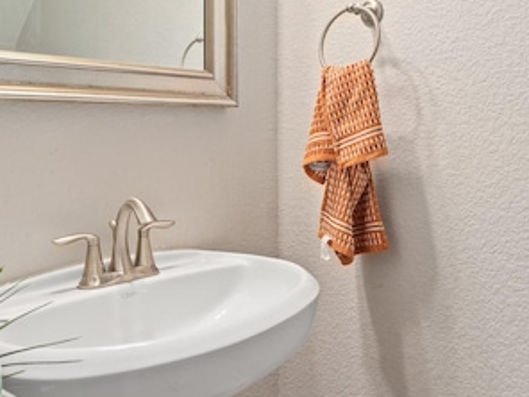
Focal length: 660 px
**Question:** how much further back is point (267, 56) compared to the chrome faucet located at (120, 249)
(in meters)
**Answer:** 0.33 metres

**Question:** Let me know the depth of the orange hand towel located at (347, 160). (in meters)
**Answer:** 1.20 metres

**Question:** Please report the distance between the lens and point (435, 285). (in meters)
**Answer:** 1.20 metres

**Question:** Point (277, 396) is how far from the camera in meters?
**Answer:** 1.46 metres

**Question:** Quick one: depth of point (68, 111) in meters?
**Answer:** 1.12 metres

